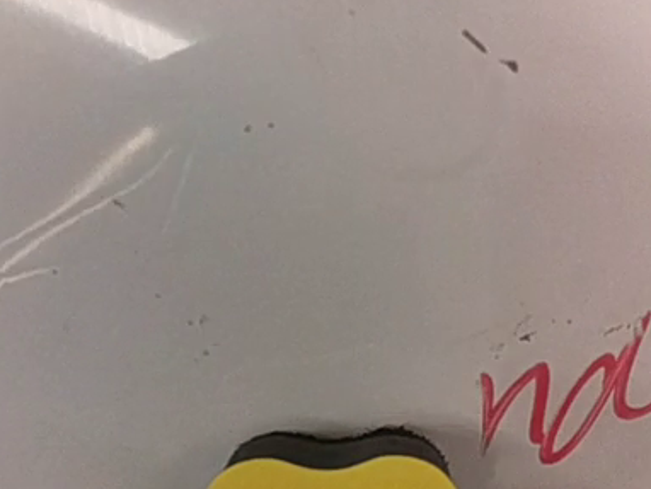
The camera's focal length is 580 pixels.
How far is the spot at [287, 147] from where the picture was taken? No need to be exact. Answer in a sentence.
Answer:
The picture puts the spot at [287, 147] at a depth of 8 centimeters.
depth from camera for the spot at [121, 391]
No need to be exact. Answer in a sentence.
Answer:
The spot at [121, 391] has a depth from the camera of 9 centimeters.
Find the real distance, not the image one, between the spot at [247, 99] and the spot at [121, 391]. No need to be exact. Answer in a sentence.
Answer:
The actual distance between the spot at [247, 99] and the spot at [121, 391] is close to 5 centimeters.
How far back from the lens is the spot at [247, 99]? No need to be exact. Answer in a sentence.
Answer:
The estimated depth of the spot at [247, 99] from the camera is 8 centimeters.
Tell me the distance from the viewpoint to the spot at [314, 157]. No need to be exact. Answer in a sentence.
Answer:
From the lens, the spot at [314, 157] is about 8 centimeters away.
